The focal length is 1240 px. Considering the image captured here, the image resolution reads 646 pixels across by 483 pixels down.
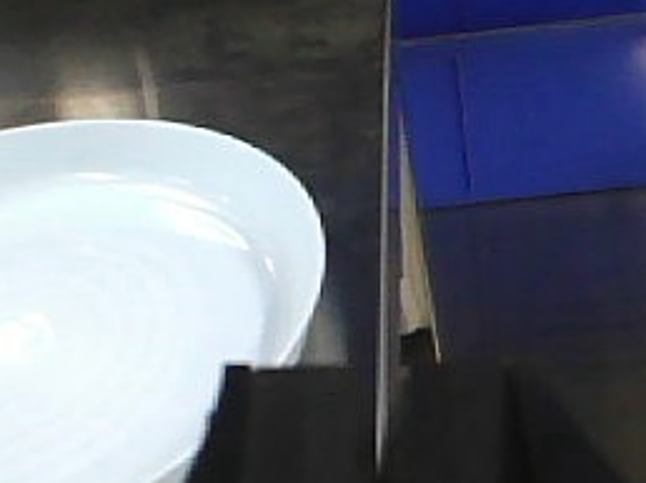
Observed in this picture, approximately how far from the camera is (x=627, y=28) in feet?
3.308

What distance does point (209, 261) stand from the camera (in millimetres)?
369

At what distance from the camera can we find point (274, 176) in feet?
1.181

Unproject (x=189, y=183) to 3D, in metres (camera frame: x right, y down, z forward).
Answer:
(-0.041, -0.018, 0.386)

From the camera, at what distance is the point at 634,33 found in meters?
1.010

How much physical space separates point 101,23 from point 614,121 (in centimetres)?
64.8

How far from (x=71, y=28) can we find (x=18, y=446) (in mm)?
254

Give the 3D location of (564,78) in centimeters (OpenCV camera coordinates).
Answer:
(20.7, -13.9, 104.8)

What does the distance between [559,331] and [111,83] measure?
58.3cm

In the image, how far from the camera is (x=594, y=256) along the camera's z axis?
3.463 ft

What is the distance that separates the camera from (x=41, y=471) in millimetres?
315

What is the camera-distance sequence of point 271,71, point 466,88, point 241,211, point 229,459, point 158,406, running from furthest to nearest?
point 466,88 → point 271,71 → point 241,211 → point 158,406 → point 229,459

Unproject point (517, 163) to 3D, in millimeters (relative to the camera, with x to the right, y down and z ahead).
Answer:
(176, -70, 1118)

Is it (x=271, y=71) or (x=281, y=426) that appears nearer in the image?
(x=281, y=426)

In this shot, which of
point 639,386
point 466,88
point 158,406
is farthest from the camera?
point 466,88

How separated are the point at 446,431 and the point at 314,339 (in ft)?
0.747

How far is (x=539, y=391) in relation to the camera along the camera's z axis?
11.0 cm

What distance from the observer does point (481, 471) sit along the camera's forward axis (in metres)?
0.098

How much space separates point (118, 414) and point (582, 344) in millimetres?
689

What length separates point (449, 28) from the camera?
1.343 meters

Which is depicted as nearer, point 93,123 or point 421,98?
point 93,123

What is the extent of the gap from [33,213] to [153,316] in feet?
0.230

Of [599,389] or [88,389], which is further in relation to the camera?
[599,389]
